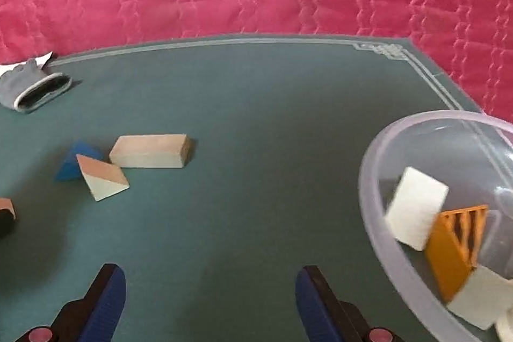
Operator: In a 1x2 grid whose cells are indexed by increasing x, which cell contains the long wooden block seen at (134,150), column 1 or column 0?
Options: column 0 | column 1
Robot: column 0
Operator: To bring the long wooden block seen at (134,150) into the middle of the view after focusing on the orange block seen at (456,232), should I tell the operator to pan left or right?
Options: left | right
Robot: left
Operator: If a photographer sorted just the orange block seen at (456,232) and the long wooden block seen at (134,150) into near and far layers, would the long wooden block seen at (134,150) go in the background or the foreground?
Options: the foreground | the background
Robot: the background
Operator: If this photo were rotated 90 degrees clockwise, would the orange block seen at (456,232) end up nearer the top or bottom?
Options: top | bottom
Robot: bottom
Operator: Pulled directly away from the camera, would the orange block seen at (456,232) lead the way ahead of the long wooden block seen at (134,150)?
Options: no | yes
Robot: no
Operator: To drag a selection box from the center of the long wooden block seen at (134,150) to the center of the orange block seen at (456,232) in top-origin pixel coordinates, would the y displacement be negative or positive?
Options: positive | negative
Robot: positive
